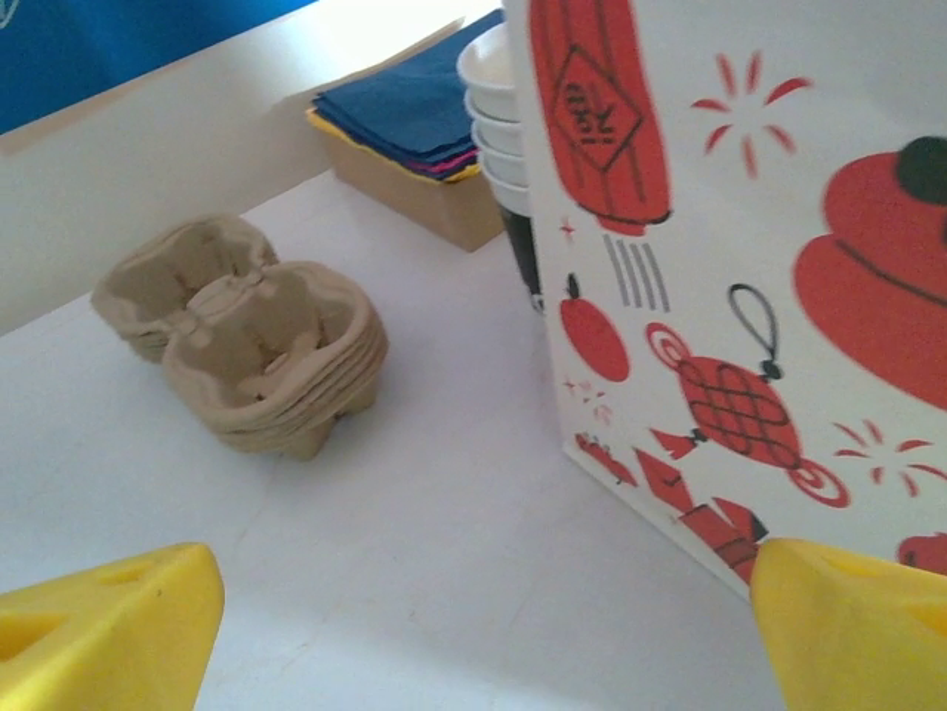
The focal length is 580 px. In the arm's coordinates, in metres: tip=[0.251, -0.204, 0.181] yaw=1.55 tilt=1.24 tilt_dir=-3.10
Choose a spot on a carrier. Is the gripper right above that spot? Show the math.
Carrier: at (244, 348)
Spot straight below the gripper: below the picture
Error right in the picture ~ -0.161 m
Error up in the picture ~ 0.201 m
Picture right, in the arm's axes = (cos(yaw), sin(yaw)) = (cos(1.55), sin(1.55)) = (0.021, 1.000)
Picture up, in the arm's axes = (-sin(yaw), cos(yaw)) = (-1.000, 0.021)
Move = error right * picture right + error up * picture up = -0.161 * (0.021, 1.000) + 0.201 * (-1.000, 0.021) = (-0.204, -0.157) m
Goal = tip + move = (0.251, -0.204) + (-0.204, -0.157) = (0.047, -0.361) m
Length of the move = sqrt((-0.204)**2 + (-0.157)**2) = 0.257 m
Lined up (within 0.02 m)? 0.257 >= 0.02, so no
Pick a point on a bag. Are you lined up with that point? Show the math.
Bag: at (770, 296)
Spot straight below the gripper: below the picture
Error right in the picture ~ 0.066 m
Error up in the picture ~ 0.061 m
Picture right, in the arm's axes = (cos(yaw), sin(yaw)) = (cos(1.55), sin(1.55)) = (0.021, 1.000)
Picture up, in the arm's axes = (-sin(yaw), cos(yaw)) = (-1.000, 0.021)
Move = error right * picture right + error up * picture up = 0.066 * (0.021, 1.000) + 0.061 * (-1.000, 0.021) = (-0.060, 0.067) m
Goal = tip + move = (0.251, -0.204) + (-0.060, 0.067) = (0.191, -0.137) m
Length of the move = sqrt((-0.060)**2 + 0.067**2) = 0.090 m
Lined up (within 0.02 m)? 0.090 >= 0.02, so no
